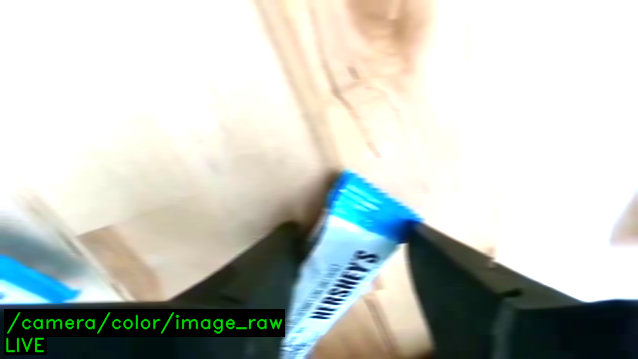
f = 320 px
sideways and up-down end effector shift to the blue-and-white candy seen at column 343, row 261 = left: 0.5 cm / down: 0.4 cm
